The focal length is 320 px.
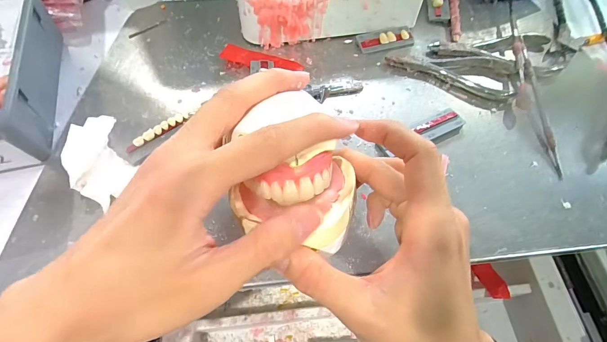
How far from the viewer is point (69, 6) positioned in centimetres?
33.8

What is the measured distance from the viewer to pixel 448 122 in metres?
0.290

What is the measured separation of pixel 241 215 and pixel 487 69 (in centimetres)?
30.0

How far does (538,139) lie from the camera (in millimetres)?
294

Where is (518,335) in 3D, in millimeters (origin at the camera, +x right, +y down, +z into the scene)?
(253, 193, 380)

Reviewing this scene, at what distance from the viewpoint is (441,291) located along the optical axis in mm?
153

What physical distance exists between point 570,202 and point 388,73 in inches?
7.61

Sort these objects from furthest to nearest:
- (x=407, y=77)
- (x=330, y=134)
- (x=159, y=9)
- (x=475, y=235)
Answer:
1. (x=159, y=9)
2. (x=407, y=77)
3. (x=475, y=235)
4. (x=330, y=134)

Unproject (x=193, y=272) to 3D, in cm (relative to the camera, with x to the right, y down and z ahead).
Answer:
(-4.7, 4.3, 13.6)

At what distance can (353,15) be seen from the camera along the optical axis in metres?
0.332

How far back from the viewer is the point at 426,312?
154mm

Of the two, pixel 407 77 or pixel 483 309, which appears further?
pixel 483 309

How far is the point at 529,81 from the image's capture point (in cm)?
31.5

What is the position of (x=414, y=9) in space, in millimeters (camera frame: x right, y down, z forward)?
(117, -170, 341)

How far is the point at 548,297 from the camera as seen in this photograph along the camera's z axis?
0.367m

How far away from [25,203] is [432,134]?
0.338 metres

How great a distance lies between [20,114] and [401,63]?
328 millimetres

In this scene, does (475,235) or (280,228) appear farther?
(475,235)

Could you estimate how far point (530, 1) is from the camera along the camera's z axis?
40.1 centimetres

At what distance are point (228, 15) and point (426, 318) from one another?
13.87 inches

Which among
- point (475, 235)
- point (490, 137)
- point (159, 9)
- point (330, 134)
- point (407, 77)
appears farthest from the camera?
point (159, 9)

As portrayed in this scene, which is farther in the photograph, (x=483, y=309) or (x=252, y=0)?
(x=483, y=309)

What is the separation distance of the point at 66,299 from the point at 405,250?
0.148 meters
